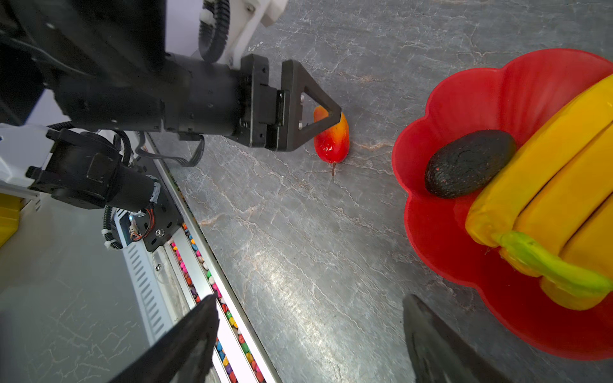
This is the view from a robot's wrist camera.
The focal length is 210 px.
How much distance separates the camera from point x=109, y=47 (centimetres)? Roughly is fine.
10 centimeters
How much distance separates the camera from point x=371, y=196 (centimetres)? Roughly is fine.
27 centimeters
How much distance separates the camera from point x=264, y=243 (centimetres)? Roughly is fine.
30 centimeters
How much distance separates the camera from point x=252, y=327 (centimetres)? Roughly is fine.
27 centimeters
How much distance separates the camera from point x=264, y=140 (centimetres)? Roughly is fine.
18 centimeters
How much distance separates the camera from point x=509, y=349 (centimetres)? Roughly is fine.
19 centimeters
